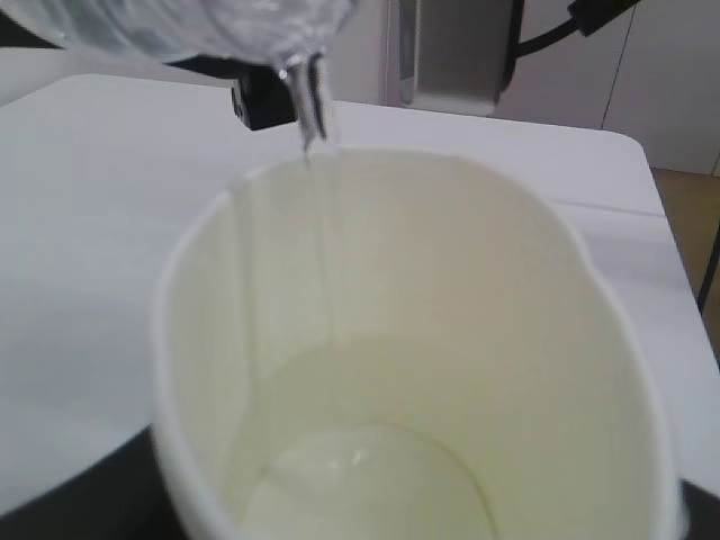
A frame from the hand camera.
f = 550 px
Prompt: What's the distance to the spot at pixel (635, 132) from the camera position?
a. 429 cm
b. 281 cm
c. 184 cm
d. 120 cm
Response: c

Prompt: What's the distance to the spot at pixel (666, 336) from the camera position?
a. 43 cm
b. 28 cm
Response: b

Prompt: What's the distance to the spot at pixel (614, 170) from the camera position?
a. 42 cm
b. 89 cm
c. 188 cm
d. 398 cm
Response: a

